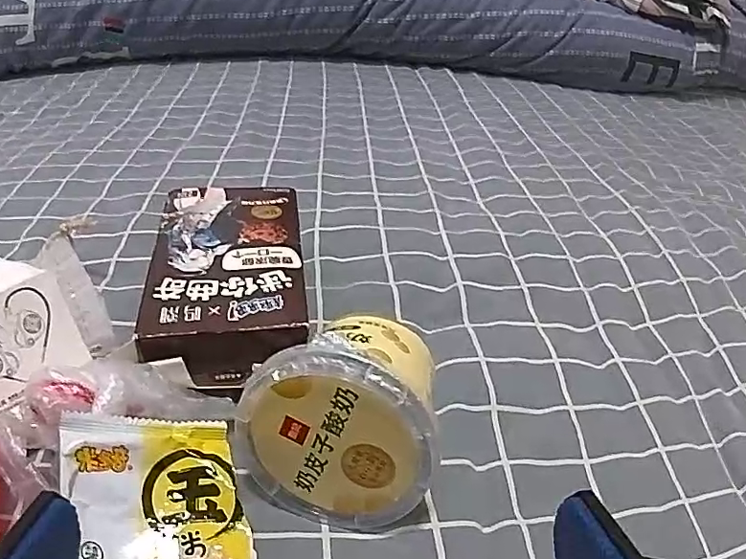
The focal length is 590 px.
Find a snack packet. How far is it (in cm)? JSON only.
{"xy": [155, 547], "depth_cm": 22.5}
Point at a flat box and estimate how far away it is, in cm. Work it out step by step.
Position in the image: (227, 279)
Edge pixels: (145, 284), (307, 295)
Size in pixels = √((307 − 145)² + (295 − 284)²) = 162 px
True size ≈ 9.3 cm
Depth = focal length × true size ÷ size in pixels = 590 × 9.3 ÷ 162 = 33.9 cm
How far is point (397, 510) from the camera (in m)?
0.249
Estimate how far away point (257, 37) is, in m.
0.838
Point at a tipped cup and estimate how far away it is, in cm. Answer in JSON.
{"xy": [342, 447], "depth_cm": 24.1}
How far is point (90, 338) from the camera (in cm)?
34.0
